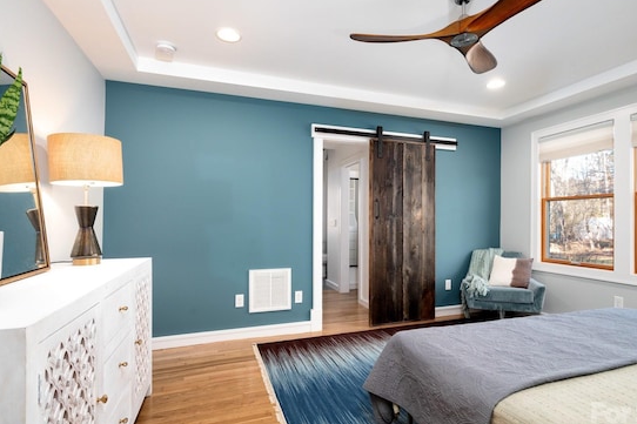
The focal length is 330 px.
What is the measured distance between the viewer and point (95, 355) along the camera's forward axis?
1.28m

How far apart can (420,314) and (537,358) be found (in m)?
2.53

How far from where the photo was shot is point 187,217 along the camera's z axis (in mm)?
3108

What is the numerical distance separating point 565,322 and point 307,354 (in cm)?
192

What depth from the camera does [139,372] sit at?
6.33 ft

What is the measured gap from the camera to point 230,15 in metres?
2.21

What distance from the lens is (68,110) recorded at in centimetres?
222

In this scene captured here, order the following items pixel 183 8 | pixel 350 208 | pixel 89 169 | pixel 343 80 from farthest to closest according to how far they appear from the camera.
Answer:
pixel 350 208 > pixel 343 80 > pixel 183 8 > pixel 89 169

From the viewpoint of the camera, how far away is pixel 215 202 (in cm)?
318

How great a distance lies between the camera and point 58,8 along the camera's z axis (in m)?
1.99

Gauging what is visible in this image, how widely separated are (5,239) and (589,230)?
178 inches

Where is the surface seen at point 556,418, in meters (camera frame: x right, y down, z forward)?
(0.70, 0.61, 0.91)

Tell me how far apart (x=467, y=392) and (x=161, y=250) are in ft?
8.98

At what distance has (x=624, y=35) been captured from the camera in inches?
89.1

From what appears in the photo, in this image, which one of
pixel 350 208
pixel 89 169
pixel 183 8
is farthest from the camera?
pixel 350 208

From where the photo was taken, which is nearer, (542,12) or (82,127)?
(542,12)

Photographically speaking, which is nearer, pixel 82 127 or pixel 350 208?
pixel 82 127

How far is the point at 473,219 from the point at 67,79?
4150 millimetres

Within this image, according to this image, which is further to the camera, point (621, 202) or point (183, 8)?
point (621, 202)

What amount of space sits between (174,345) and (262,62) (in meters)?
2.63

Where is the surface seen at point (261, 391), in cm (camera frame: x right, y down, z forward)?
(-38, 122, 220)

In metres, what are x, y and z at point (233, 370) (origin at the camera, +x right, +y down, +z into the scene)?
(-0.65, 1.22, 2.52)

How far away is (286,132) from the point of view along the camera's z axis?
11.1ft
